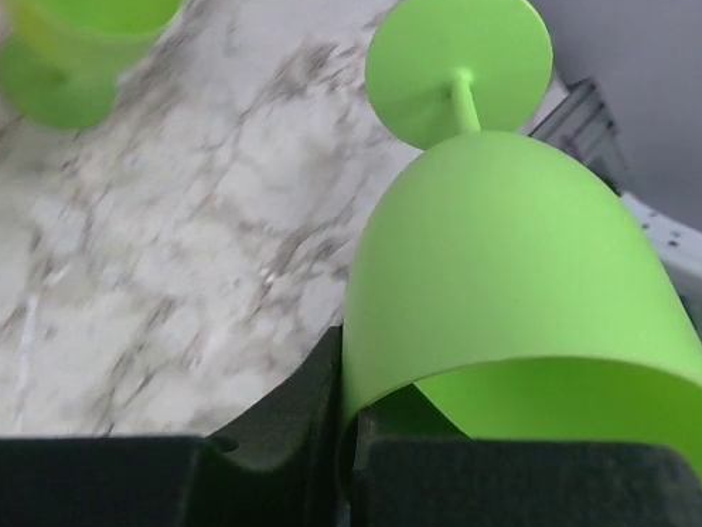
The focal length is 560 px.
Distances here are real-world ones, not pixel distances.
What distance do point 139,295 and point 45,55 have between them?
0.591 feet

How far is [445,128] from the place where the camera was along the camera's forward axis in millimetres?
234

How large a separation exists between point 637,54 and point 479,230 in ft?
2.346

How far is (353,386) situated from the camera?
0.100m

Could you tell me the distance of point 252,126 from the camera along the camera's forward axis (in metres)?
0.480

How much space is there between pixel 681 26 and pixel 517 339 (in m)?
0.714

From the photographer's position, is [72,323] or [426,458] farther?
[72,323]

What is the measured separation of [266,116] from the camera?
1.602ft

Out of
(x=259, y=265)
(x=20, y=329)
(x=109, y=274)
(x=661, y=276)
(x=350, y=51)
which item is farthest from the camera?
(x=350, y=51)

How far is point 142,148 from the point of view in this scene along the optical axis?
0.430 metres

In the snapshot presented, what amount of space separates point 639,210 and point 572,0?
1.127 feet

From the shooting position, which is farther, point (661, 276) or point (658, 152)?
point (658, 152)

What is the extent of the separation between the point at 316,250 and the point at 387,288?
0.396m

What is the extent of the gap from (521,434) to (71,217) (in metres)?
0.356

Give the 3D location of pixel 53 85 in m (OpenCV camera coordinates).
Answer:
(-0.207, -0.124, 0.396)

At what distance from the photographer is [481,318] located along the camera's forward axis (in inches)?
3.59

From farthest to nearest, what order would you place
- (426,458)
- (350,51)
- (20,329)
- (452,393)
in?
(350,51) → (20,329) → (452,393) → (426,458)

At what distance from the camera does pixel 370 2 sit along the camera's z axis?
561 mm

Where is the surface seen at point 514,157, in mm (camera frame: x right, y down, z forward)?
(36, -23, 122)

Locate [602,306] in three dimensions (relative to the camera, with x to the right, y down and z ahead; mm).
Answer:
(42, 7, 91)

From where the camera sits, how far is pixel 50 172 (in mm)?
395

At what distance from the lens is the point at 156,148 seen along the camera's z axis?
0.435 metres

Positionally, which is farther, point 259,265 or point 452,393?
point 259,265
